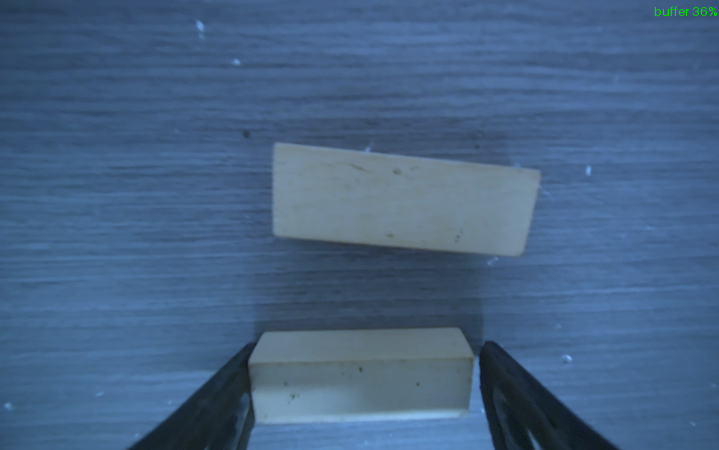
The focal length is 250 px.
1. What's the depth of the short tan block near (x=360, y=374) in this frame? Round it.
3 in
